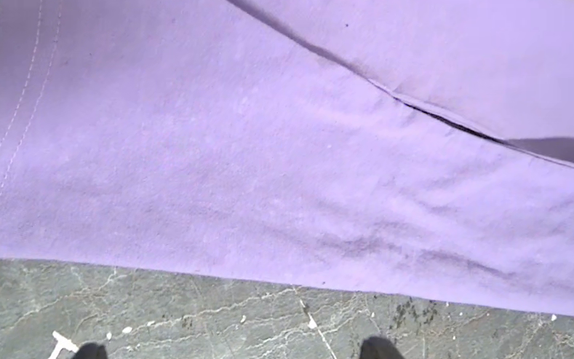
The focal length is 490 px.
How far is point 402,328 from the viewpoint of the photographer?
0.279m

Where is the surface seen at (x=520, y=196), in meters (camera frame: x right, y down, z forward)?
(0.142, 0.007, 0.323)

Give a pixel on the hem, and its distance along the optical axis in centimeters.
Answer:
[5, 105], 17.6 centimeters

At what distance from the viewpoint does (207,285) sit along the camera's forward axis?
22.2 cm

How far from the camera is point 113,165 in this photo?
0.198 m

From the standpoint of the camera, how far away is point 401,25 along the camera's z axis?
27.3 cm

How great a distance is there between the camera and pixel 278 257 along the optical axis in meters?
0.239

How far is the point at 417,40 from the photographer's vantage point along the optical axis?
0.279 m

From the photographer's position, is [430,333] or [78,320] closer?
[78,320]

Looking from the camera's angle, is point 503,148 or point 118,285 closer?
point 118,285

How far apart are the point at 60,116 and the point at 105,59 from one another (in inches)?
1.12

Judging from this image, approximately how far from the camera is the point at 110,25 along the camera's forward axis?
193 millimetres

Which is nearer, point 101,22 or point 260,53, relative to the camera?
point 101,22

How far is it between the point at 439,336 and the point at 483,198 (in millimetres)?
78

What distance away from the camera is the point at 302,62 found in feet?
0.790

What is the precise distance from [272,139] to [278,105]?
0.016m

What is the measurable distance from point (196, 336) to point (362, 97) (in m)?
0.137

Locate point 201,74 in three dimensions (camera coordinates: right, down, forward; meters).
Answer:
(-0.039, -0.045, 0.215)
